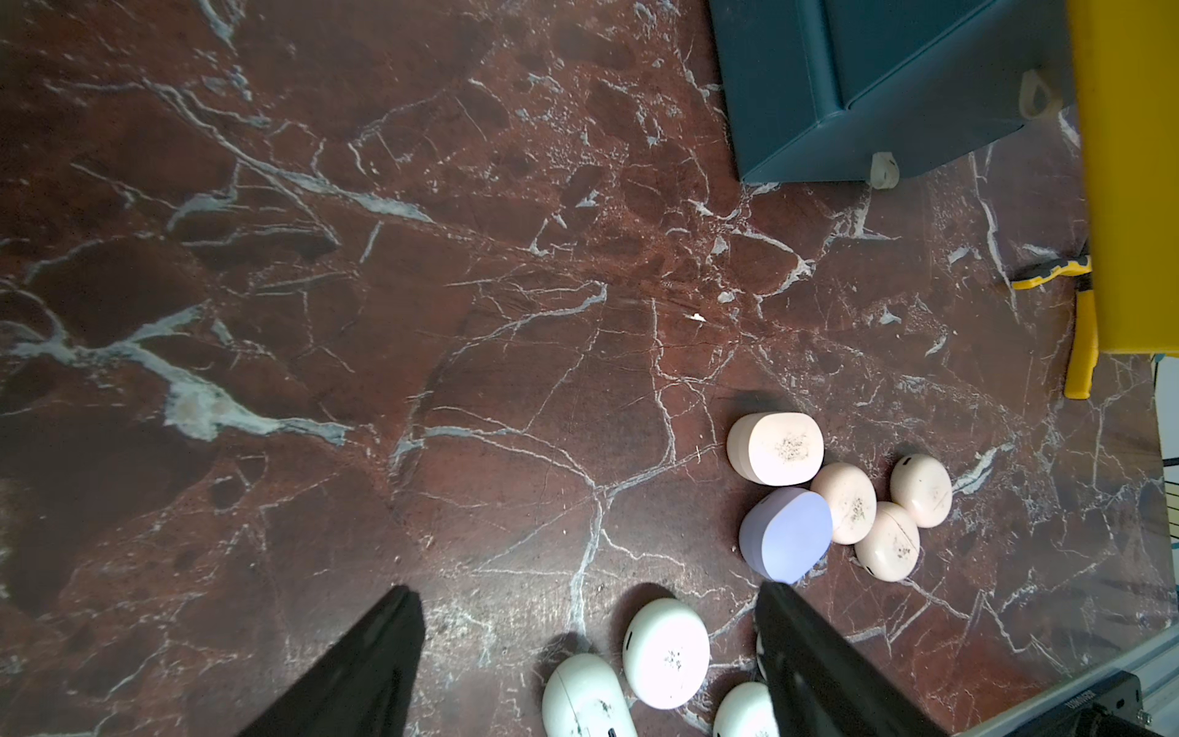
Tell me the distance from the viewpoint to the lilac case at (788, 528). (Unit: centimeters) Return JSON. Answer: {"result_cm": 24.4}
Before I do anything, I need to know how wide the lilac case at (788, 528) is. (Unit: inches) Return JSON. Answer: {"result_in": 2.4}
